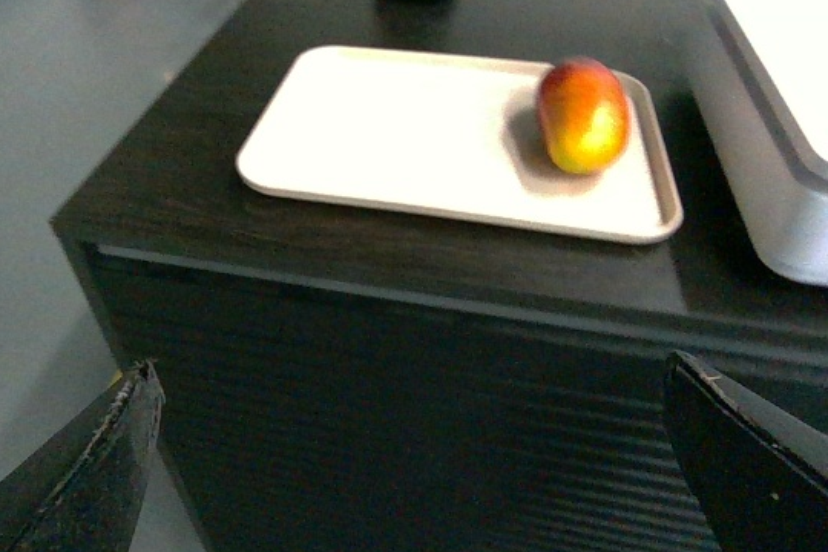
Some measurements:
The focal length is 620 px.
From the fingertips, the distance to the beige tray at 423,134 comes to 41 cm.
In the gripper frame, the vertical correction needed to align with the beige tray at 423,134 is 11 cm down.
